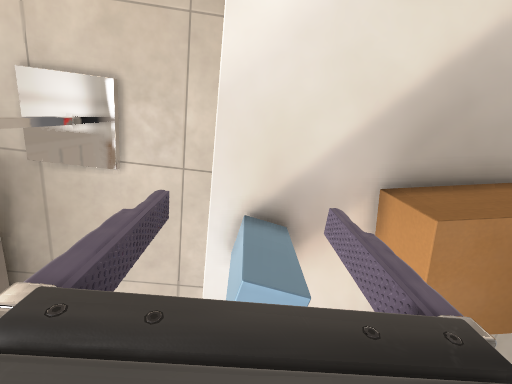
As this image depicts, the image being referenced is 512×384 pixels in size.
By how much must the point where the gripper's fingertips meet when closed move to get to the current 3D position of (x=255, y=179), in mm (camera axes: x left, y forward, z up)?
(-5, 163, 36)

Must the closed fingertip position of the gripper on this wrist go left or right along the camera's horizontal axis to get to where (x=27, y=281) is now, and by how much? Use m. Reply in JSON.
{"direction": "left", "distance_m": 0.073}

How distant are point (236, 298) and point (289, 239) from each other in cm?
13.5

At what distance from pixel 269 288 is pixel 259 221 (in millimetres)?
149

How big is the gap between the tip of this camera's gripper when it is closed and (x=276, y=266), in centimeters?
9.6

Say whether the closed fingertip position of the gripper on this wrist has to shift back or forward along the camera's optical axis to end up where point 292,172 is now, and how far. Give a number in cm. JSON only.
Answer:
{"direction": "forward", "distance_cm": 16.2}

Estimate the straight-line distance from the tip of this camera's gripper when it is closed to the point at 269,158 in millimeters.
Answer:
169

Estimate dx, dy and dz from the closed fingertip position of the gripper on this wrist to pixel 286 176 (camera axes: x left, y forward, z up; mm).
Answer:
(-50, 163, 40)

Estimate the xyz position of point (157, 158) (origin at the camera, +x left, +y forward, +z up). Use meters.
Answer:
(0.424, 1.091, 0.144)

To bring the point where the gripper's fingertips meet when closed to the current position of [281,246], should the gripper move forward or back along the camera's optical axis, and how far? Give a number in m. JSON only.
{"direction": "forward", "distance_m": 0.116}

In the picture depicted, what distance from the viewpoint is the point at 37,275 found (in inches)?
3.54

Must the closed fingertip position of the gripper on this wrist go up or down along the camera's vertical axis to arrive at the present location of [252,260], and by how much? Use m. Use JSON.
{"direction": "down", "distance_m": 0.056}

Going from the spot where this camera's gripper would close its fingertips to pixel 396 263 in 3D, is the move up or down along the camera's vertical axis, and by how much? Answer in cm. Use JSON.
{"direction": "down", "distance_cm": 2.0}

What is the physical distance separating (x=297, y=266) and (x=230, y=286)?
8.1 cm

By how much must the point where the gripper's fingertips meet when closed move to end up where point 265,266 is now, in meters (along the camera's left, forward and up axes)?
(-0.015, 0.059, -0.061)

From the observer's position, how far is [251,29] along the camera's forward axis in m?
0.314

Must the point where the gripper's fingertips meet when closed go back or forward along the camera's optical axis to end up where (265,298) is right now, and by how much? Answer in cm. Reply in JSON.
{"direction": "forward", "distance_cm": 3.2}

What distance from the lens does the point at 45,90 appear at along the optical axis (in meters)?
0.972

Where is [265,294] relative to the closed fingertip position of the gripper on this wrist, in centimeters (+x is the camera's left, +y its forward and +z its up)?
(-1.4, 3.1, -7.9)

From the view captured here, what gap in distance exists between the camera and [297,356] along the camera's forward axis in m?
0.060
